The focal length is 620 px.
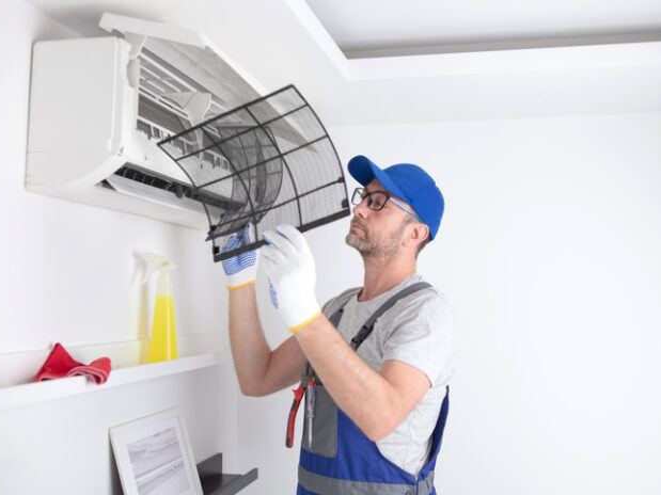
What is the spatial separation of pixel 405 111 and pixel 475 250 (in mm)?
665

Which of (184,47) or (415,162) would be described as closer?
(184,47)

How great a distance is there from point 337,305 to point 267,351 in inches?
11.3

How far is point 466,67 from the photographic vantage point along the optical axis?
2.22m

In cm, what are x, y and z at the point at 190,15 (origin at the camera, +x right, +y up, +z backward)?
(-38, 64, -170)

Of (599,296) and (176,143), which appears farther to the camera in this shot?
(599,296)

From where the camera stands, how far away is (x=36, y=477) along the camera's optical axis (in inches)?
59.7

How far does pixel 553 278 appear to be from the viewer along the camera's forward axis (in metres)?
2.60

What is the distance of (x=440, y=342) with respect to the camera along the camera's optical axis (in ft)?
5.00

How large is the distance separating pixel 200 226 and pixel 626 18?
5.64ft

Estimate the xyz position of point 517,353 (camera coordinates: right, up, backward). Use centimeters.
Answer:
(78, -44, -258)

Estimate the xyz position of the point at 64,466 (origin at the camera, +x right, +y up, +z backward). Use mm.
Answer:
(-694, -572, -1610)

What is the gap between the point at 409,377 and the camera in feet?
4.69

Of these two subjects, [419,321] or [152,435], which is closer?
[419,321]

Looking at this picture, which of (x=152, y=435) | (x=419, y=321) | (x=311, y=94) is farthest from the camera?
(x=311, y=94)

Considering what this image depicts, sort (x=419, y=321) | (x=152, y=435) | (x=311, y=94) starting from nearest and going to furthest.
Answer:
(x=419, y=321)
(x=152, y=435)
(x=311, y=94)

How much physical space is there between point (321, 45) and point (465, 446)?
5.56 ft

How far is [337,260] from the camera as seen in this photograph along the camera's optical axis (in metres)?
2.75

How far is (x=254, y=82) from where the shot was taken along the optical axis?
1841 millimetres

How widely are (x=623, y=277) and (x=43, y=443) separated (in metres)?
2.21

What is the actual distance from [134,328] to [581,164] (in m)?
1.93

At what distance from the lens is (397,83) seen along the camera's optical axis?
2.31 metres

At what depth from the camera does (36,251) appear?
1548 mm
